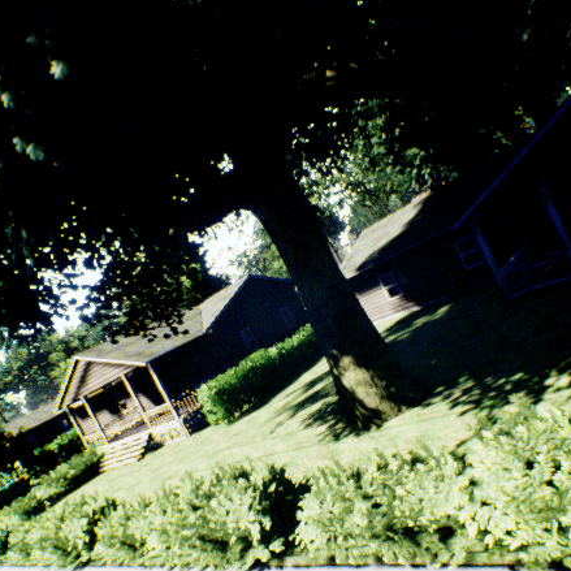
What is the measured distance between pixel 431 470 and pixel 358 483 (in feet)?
3.72

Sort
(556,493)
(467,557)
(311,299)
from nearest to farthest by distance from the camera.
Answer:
1. (556,493)
2. (467,557)
3. (311,299)

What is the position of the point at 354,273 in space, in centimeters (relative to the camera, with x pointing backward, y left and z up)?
(-2490, -412, 56)

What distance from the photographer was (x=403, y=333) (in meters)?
19.9

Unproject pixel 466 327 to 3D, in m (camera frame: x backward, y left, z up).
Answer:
(-15.67, -6.85, -1.65)

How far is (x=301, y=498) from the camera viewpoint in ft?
25.2

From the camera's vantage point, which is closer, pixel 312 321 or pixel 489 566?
pixel 489 566

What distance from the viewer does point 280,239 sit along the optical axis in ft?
37.4

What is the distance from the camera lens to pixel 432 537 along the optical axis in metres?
5.36

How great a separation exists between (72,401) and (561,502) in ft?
90.9

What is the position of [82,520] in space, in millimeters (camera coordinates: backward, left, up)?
(-11306, 5772, -6745)

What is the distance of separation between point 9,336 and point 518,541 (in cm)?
1052

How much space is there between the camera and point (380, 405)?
10.7m

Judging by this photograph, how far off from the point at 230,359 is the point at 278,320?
20.3 ft

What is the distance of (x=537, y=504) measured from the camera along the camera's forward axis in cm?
455

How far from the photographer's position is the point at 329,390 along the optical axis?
646 inches

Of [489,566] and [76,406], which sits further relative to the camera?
[76,406]

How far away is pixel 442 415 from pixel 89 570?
394 inches

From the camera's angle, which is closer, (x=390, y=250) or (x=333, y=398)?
(x=333, y=398)

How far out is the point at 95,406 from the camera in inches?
1349

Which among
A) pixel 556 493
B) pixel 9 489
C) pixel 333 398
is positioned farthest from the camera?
pixel 9 489

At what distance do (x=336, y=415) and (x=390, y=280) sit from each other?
1828cm

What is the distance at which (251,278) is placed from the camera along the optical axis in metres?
29.9
